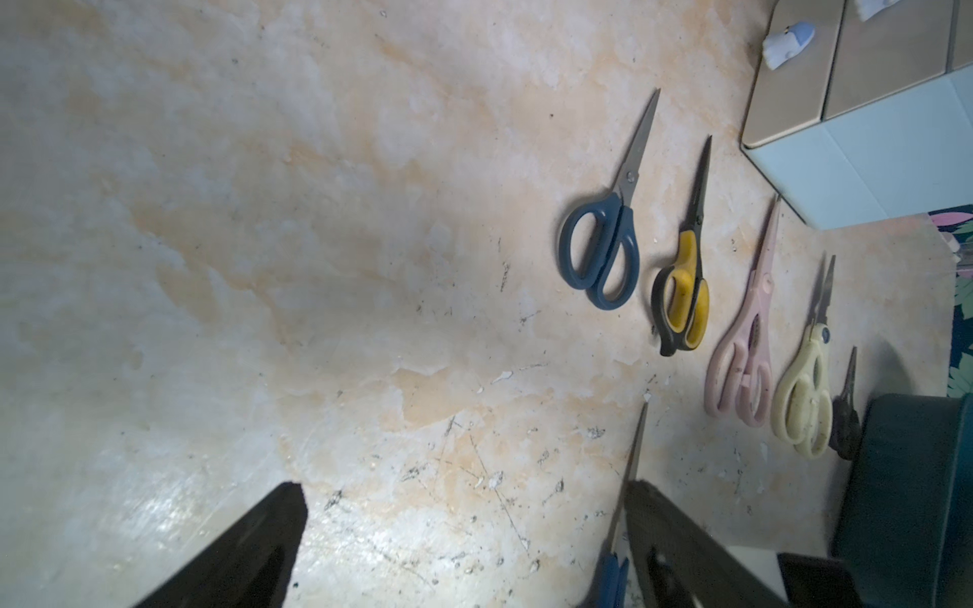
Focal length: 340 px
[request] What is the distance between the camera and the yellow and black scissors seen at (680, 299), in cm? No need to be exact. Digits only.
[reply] 25
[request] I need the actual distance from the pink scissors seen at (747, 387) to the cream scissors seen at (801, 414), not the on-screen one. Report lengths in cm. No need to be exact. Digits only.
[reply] 8
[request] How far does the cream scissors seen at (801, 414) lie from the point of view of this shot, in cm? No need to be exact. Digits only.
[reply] 31
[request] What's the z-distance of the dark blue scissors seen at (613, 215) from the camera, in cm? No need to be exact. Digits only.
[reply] 22
